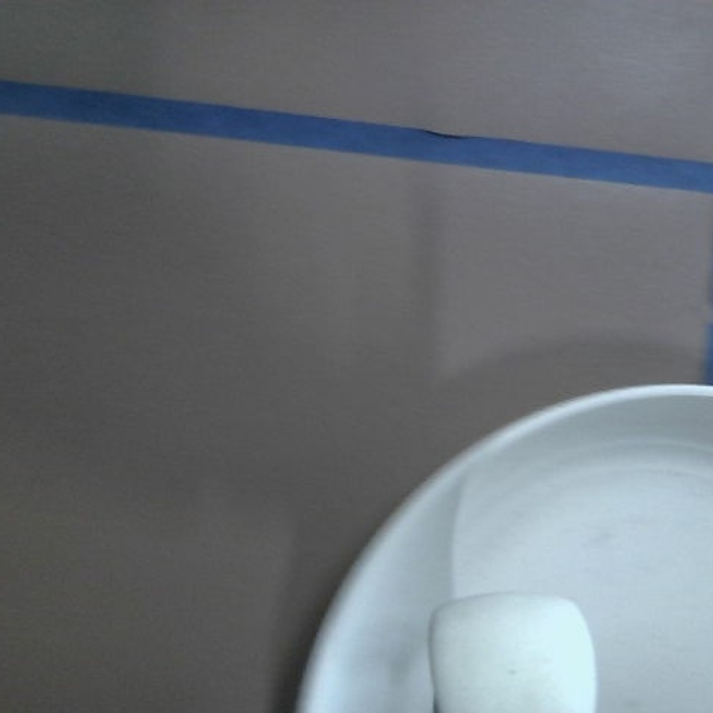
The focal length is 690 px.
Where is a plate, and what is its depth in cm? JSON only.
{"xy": [698, 519], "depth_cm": 22.7}
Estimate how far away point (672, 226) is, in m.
0.231
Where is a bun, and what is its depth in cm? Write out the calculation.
Location: (511, 654)
Opposite edges: (431, 653), (593, 653)
Span in pixels = 593 − 431 = 162 px
Real span ≈ 3.9 cm
Distance from the camera = focal length × real span / span in pixels = 690 × 3.9 / 162 = 16.6 cm
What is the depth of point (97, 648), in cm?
20.7
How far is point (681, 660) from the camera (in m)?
0.225
